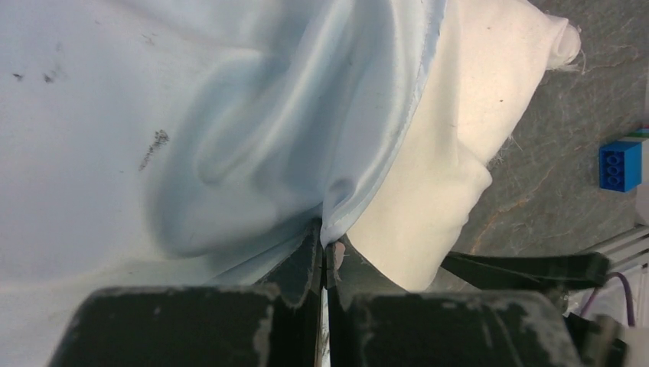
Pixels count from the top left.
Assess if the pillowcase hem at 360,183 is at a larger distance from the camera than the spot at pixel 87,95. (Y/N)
N
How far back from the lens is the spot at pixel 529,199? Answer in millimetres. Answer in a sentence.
The range from the camera to the spot at pixel 529,199 is 453 mm.
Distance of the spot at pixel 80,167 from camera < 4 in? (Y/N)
N
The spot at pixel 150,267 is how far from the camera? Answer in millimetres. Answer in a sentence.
In camera coordinates, the spot at pixel 150,267 has a depth of 166 mm.
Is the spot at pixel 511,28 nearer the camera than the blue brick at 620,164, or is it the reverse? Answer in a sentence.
The nearer to the camera, of the spot at pixel 511,28 and the blue brick at 620,164, is the spot at pixel 511,28.
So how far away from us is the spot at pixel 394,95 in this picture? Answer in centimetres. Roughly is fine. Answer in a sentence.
The spot at pixel 394,95 appears at a camera distance of 13 cm.
